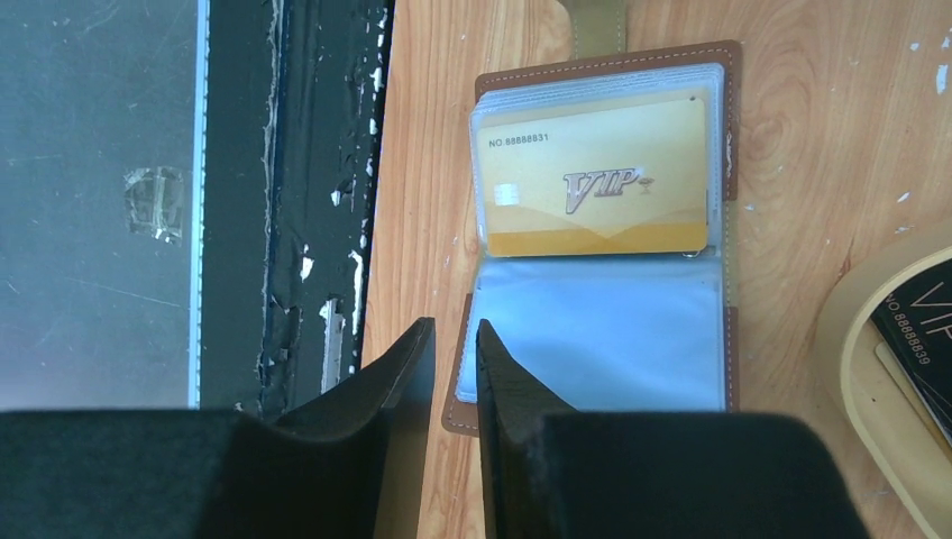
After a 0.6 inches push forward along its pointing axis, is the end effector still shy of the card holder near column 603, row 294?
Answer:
Yes.
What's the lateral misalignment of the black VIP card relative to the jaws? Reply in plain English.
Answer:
Best guess: 5.8 inches right.
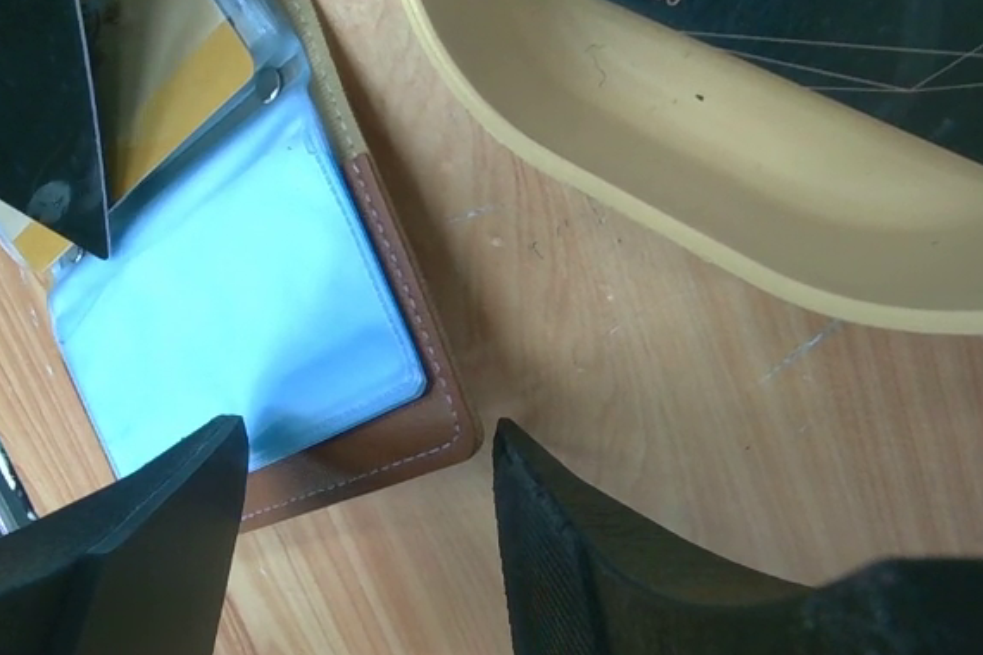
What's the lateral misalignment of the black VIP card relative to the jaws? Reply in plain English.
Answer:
Best guess: 3.0 inches right.
